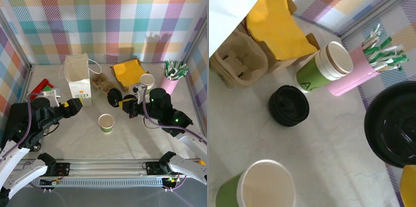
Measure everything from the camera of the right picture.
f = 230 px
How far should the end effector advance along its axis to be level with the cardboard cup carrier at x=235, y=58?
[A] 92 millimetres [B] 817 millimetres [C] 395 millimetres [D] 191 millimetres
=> [C] 395 millimetres
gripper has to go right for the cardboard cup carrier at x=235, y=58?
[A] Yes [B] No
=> [B] No
